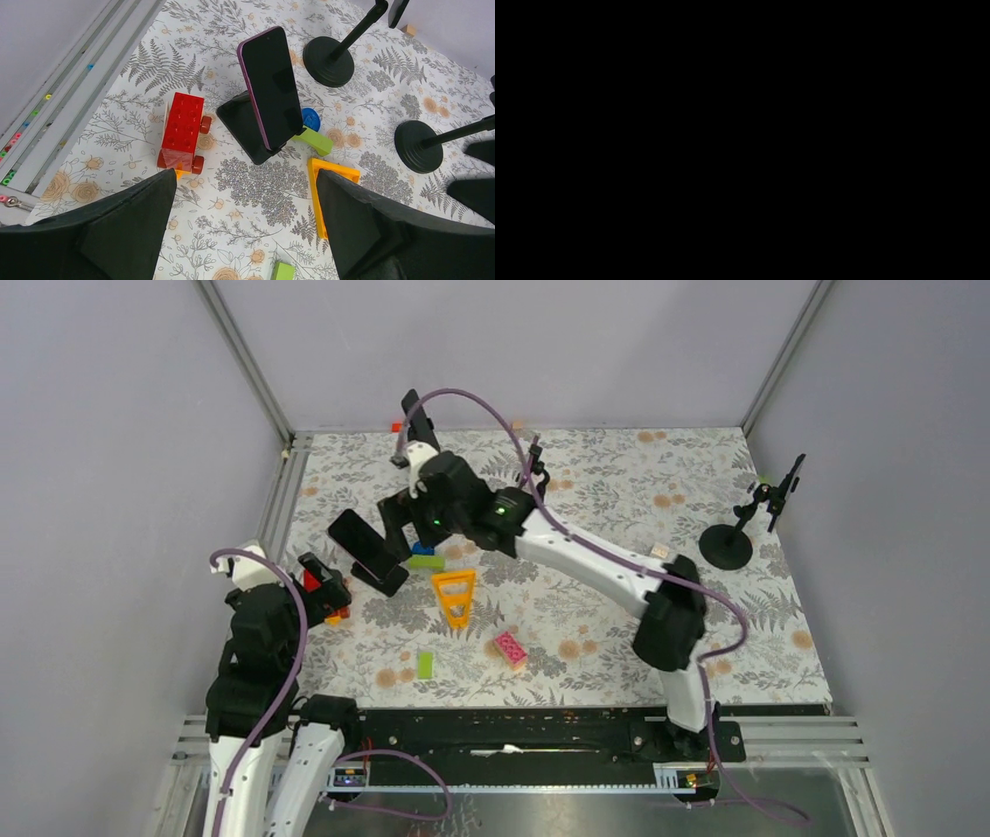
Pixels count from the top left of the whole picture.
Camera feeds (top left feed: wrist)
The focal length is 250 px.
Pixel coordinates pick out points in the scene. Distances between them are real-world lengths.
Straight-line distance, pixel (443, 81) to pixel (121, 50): 71.9 cm.
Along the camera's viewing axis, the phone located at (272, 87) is 31.2 cm out.
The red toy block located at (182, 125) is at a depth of 26.1 cm.
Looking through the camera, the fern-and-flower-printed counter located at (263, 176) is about 40.4 cm away.
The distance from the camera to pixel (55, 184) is 32.1 cm.
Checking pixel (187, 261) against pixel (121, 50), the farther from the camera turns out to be pixel (121, 50).
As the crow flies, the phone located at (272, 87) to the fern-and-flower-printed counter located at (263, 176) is 15.3 cm.
